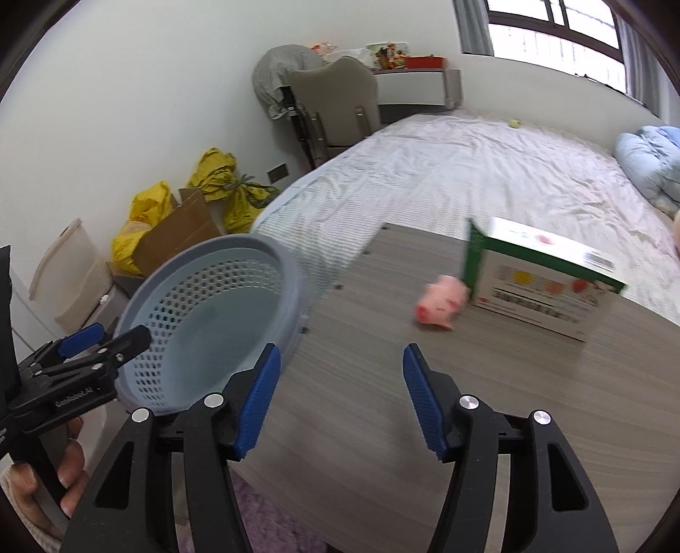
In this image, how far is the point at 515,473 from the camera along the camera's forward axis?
5.2cm

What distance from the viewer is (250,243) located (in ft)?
1.074

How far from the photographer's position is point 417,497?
125 mm

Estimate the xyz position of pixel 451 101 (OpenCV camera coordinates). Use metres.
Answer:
(0.530, -0.909, 0.934)

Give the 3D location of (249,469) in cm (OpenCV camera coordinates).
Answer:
(-7.0, 13.7, 15.7)

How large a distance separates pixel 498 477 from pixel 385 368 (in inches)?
4.92

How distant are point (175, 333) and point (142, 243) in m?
0.642

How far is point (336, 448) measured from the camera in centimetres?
16.1

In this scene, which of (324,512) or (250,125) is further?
(250,125)

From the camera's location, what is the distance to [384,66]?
1.148 metres

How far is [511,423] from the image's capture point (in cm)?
6.6

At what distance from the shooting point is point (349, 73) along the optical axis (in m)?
0.823

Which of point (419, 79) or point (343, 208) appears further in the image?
point (419, 79)

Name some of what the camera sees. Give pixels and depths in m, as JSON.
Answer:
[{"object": "green-and-white box", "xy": [544, 281], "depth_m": 0.152}, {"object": "low wooden table", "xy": [361, 426], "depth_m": 0.170}, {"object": "pink pig toy", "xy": [440, 304], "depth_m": 0.191}]

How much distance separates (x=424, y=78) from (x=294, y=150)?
0.992 meters

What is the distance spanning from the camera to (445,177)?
22.57 inches

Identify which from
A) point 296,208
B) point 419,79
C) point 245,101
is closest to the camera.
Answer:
point 296,208

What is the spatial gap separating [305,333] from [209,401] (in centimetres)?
16.6
